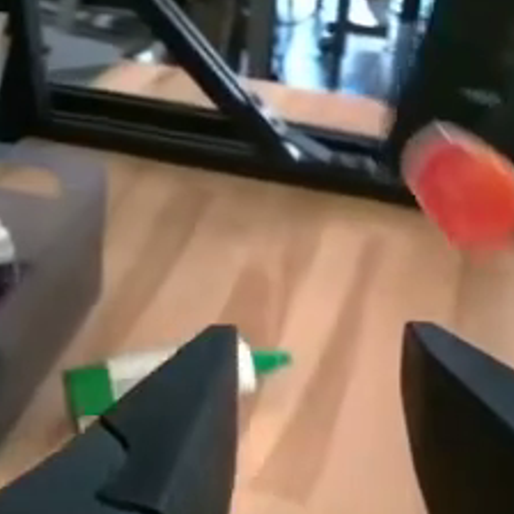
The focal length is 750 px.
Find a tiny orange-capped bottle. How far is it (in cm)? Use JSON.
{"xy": [464, 182], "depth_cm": 15.2}
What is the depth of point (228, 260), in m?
0.51
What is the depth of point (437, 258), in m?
0.52
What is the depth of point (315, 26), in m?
2.90
